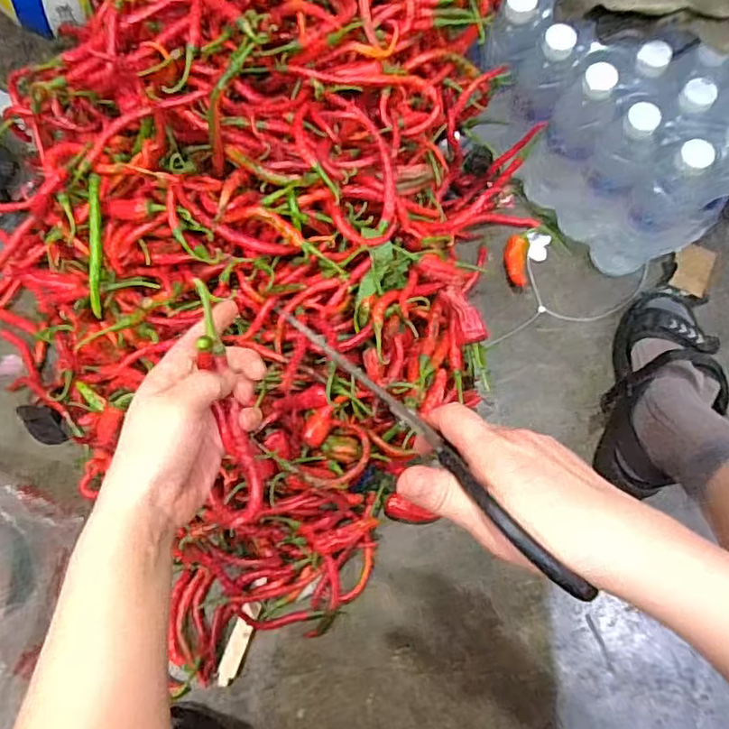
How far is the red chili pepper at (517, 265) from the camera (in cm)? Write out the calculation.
Edges: (516, 234), (515, 288)
Actual span: about 6.9 cm
Apparent span = sqrt((516 - 515)^2 + (288 - 234)^2) = 54 px
Focal length: about 590 px
Depth = focal length * actual span / apparent span = 590 * 6.9 / 54 = 75.4 cm
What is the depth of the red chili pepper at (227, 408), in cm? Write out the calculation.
Edges: (206, 287), (232, 528)
Actual span: about 16.0 cm
Apparent span = sqrt((232 - 206)^2 + (528 - 287)^2) = 242 px
Depth = focal length * actual span / apparent span = 590 * 16.0 / 242 = 39.0 cm
